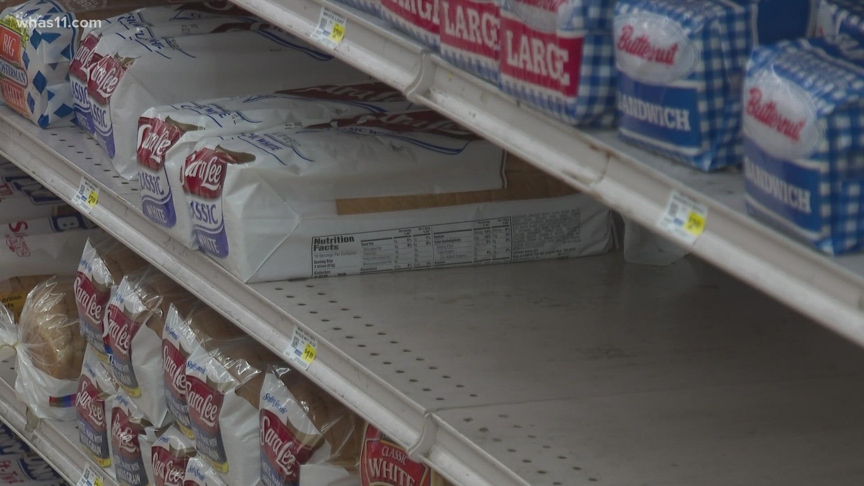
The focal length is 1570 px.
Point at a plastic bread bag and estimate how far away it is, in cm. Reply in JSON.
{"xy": [196, 78], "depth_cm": 145.0}
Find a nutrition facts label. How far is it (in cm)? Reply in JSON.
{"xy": [414, 248], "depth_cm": 128.1}
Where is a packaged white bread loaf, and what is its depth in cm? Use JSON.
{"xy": [380, 201], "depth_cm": 126.8}
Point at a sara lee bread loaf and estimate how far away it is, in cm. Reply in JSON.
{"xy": [231, 121], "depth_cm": 132.2}
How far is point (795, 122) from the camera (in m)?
0.824
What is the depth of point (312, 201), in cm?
125.2
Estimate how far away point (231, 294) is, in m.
1.274
